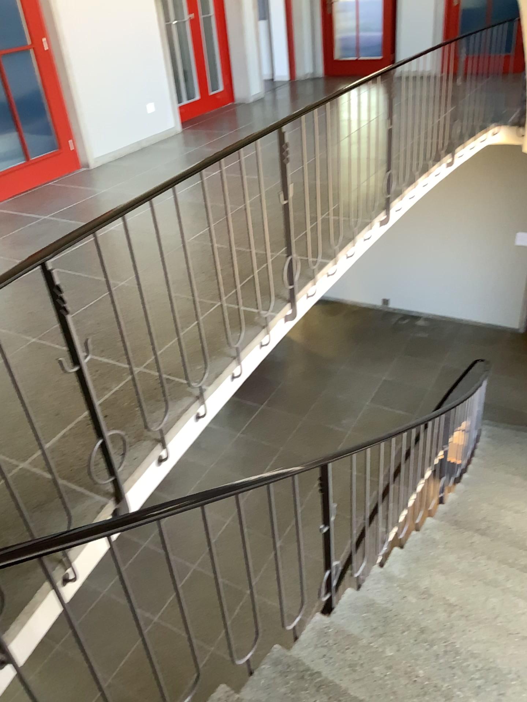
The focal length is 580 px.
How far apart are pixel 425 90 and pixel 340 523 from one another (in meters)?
3.05

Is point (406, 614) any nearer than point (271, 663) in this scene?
No

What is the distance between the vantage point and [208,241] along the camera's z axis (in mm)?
2697

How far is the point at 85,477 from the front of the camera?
216cm

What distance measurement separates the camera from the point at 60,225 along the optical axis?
14.6ft

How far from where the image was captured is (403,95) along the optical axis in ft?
12.8

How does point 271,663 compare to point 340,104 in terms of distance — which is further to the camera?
point 340,104

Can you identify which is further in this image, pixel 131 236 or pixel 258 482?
pixel 131 236

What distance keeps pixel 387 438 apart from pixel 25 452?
1607 millimetres

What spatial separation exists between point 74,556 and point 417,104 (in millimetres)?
3572

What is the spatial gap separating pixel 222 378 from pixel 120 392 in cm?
46

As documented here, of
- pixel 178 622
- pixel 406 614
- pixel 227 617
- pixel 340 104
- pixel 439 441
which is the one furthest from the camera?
pixel 439 441

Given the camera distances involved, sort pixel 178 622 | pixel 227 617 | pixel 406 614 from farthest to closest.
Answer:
pixel 406 614 → pixel 227 617 → pixel 178 622

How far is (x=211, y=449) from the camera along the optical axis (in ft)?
8.75

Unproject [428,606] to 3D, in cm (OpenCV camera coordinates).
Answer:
(79, 126, 280)

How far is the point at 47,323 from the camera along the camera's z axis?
3113 mm

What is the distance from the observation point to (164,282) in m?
2.56

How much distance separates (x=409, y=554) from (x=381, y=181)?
2363 mm

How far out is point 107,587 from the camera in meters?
1.85

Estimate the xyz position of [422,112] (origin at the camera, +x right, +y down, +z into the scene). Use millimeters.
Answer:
(1127, -1624, 4109)

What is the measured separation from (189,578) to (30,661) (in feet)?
1.80

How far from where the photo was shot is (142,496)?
2.19 m

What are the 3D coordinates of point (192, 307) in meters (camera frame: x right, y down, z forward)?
(-0.31, -0.16, 2.59)
